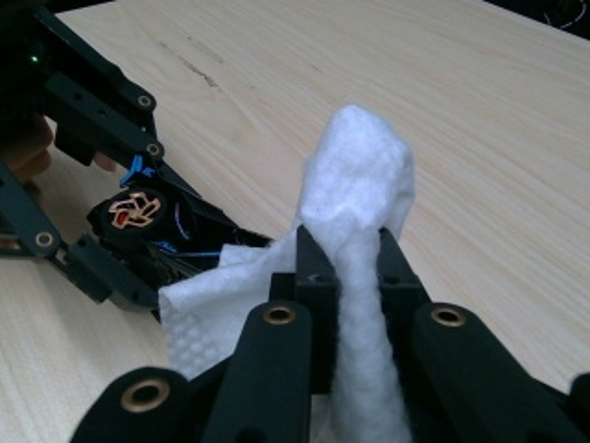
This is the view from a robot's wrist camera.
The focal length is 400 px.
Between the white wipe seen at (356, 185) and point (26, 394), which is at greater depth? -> Point (26, 394).
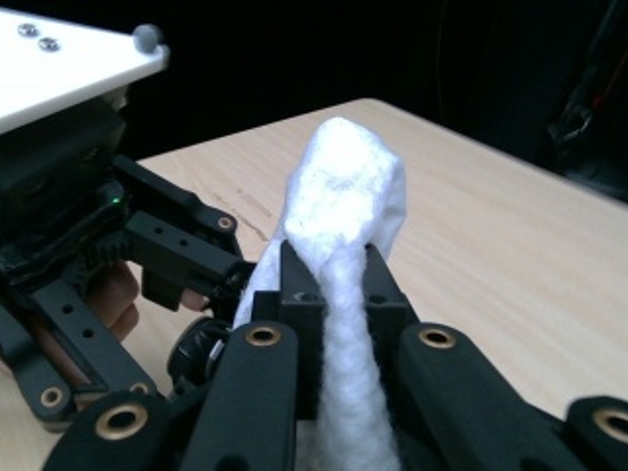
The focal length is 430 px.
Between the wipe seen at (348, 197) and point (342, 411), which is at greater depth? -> The wipe seen at (348, 197).
